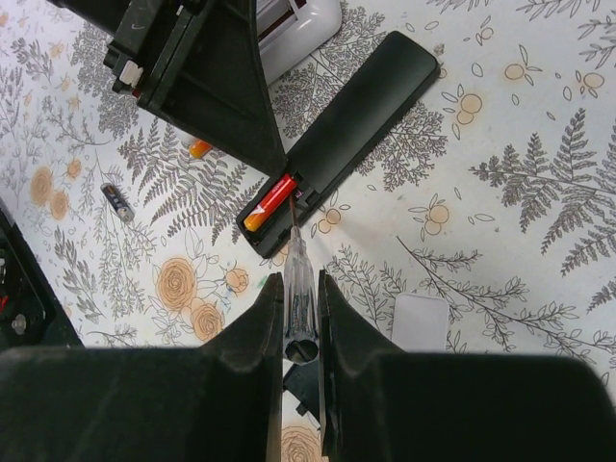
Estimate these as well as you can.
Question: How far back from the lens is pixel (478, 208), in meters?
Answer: 0.190 meters

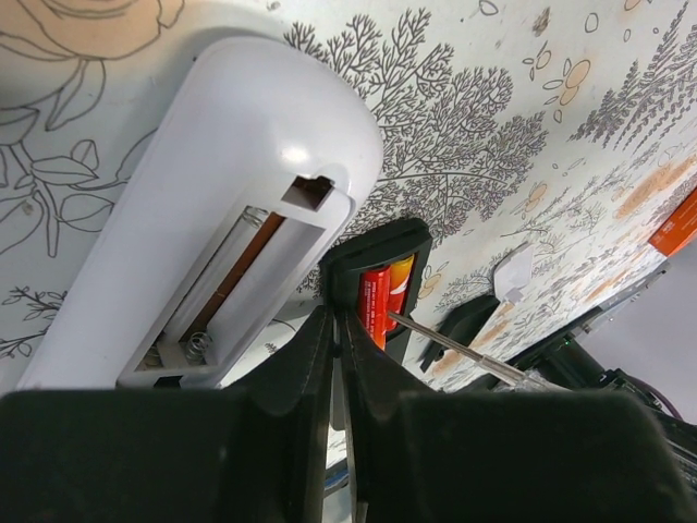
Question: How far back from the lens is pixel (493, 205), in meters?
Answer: 0.173 meters

